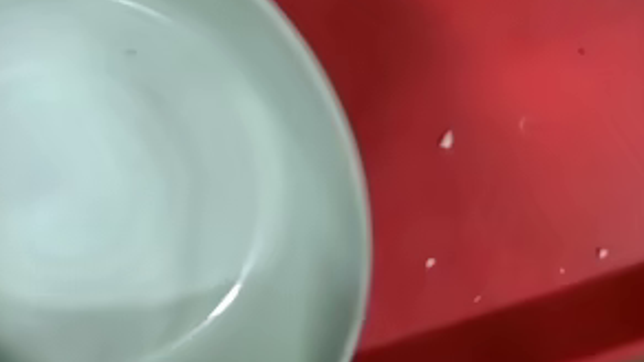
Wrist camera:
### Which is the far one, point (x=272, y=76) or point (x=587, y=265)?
point (x=587, y=265)

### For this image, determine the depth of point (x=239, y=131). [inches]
5.9

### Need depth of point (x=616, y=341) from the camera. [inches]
6.4

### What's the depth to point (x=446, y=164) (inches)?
6.4

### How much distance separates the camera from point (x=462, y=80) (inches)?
6.3

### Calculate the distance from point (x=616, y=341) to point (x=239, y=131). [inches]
3.8

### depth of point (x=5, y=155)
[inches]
6.0

